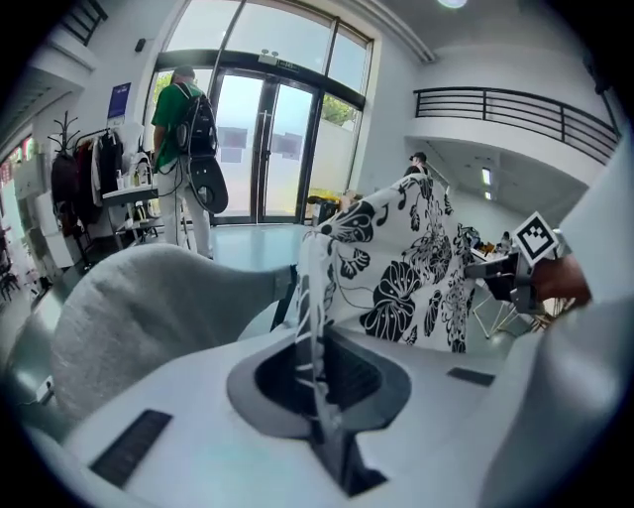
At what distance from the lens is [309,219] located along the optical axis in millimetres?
2649

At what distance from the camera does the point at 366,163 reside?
2.387 m

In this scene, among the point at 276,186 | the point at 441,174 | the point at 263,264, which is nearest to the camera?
the point at 263,264

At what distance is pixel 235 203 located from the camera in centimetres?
200.0

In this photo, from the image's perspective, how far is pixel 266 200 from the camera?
7.237 ft

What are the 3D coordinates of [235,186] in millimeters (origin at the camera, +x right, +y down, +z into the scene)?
(-1128, -965, 1883)

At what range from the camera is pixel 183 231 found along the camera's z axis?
1304mm

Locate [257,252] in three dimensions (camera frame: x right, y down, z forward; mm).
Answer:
(-641, -16, 1606)

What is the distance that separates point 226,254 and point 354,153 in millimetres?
2677

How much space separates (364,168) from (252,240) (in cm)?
225.3

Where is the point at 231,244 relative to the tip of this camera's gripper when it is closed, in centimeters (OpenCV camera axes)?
(-99.2, -16.4, 152.9)

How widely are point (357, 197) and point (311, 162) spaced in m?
0.938

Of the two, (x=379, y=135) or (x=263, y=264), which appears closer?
(x=263, y=264)

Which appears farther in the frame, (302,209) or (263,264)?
(302,209)

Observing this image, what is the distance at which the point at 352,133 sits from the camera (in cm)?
224.4

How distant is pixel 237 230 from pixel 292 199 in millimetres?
1016

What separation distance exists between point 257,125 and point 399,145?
9.052 feet

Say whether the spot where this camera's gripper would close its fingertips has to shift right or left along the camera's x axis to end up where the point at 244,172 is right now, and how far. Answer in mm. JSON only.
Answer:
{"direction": "left", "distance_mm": 998}

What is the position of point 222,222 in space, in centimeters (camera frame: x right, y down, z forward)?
(-137.6, -46.6, 201.3)

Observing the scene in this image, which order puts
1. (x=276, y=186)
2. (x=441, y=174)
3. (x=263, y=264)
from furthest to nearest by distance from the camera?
(x=441, y=174)
(x=276, y=186)
(x=263, y=264)

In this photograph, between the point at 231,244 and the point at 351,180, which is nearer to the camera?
the point at 231,244

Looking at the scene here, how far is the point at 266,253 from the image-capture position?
162.1cm

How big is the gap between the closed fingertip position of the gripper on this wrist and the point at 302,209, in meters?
2.536

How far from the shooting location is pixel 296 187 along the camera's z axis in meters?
2.320

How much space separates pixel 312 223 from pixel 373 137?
1.946 m

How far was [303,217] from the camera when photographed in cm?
257.8
